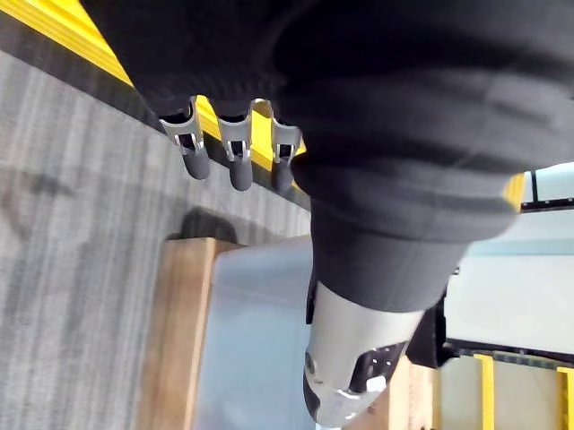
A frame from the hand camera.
What is the Euclidean distance between point (x=192, y=29) and point (x=376, y=167), in millimetres? Number only.
Answer:
53
What is the Euclidean distance between point (x=200, y=283) and point (x=352, y=286), in millimetres? Number only.
Answer:
553
What is the Euclidean distance between point (x=317, y=246) and point (x=480, y=186), in millimetres? Number only.
Answer:
46
For this image, is point (x=134, y=142) less than 260 millimetres away from the camera?
Answer:
nope
